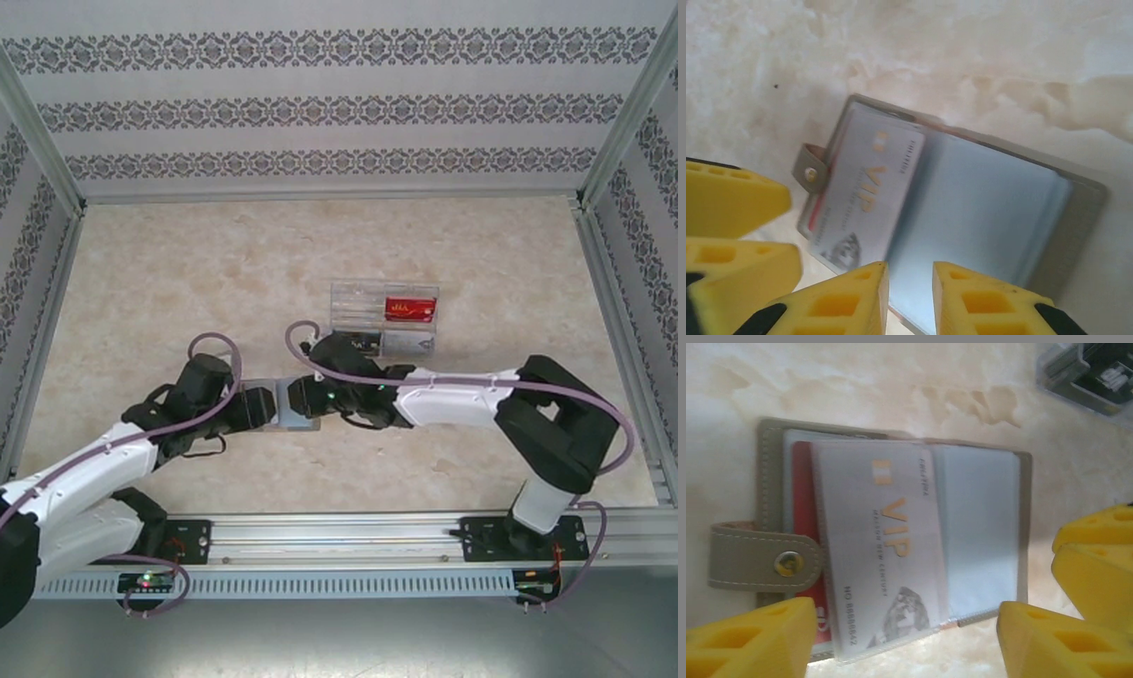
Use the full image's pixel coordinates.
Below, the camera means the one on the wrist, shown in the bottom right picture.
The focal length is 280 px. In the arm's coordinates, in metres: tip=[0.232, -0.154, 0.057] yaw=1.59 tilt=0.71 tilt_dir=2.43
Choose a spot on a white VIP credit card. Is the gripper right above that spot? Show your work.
White VIP credit card: pixel (882, 552)
Spot straight below the gripper: (871, 593)
Error right in the picture ≈ 0.004 m
Error up in the picture ≈ 0.018 m
Picture right, in the arm's axes = (cos(yaw), sin(yaw)) = (cos(1.59), sin(1.59)) = (-0.019, 1.000)
Picture up, in the arm's axes = (-sin(yaw), cos(yaw)) = (-1.000, -0.019)
Move = error right × picture right + error up × picture up = 0.004 × (-0.019, 1.000) + 0.018 × (-1.000, -0.019) = (-0.018, 0.004) m
New position = tip + move = (0.232, -0.154) + (-0.018, 0.004) = (0.214, -0.150) m
Length of the move = √((-0.018)² + 0.004²) = 0.018 m
Lined up (within 0.02 m)? 0.018 < 0.02, so yes
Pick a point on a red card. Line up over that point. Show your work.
Red card: pixel (804, 503)
Spot straight below the gripper: (871, 593)
Error right in the picture ≈ -0.028 m
Error up in the picture ≈ 0.040 m
Picture right, in the arm's axes = (cos(yaw), sin(yaw)) = (cos(1.59), sin(1.59)) = (-0.019, 1.000)
Picture up, in the arm's axes = (-sin(yaw), cos(yaw)) = (-1.000, -0.019)
Move = error right × picture right + error up × picture up = -0.028 × (-0.019, 1.000) + 0.040 × (-1.000, -0.019) = (-0.039, -0.029) m
New position = tip + move = (0.232, -0.154) + (-0.039, -0.029) = (0.193, -0.183) m
Length of the move = √((-0.039)² + (-0.029)²) = 0.049 m
Already lined up (within 0.02 m)? 0.049 ≥ 0.02, so no
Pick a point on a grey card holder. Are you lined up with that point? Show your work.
Grey card holder: pixel (770, 490)
Spot straight below the gripper: (871, 593)
Error right in the picture ≈ -0.041 m
Error up in the picture ≈ 0.045 m
Picture right, in the arm's axes = (cos(yaw), sin(yaw)) = (cos(1.59), sin(1.59)) = (-0.019, 1.000)
Picture up, in the arm's axes = (-sin(yaw), cos(yaw)) = (-1.000, -0.019)
Move = error right × picture right + error up × picture up = -0.041 × (-0.019, 1.000) + 0.045 × (-1.000, -0.019) = (-0.044, -0.042) m
New position = tip + move = (0.232, -0.154) + (-0.044, -0.042) = (0.188, -0.196) m
Length of the move = √((-0.044)² + (-0.042)²) = 0.061 m
Lined up (within 0.02 m)? 0.061 ≥ 0.02, so no
